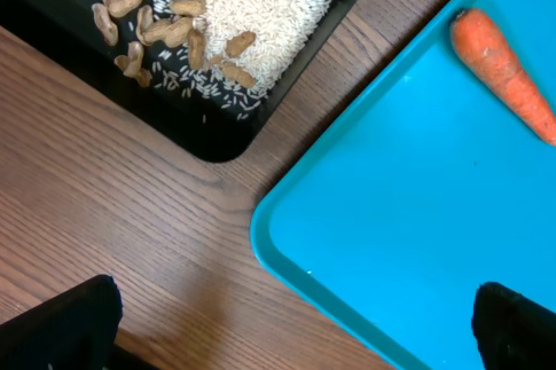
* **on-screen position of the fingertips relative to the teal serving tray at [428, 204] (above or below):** Below
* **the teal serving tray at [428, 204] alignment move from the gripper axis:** Right 10.7cm / down 9.1cm
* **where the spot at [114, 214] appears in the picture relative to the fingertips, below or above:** Above
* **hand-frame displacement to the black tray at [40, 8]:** Left 17.8cm / up 5.7cm / forward 20.5cm
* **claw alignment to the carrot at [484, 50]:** Right 12.2cm / up 3.3cm
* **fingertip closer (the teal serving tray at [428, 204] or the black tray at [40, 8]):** The teal serving tray
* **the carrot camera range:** 24.1cm
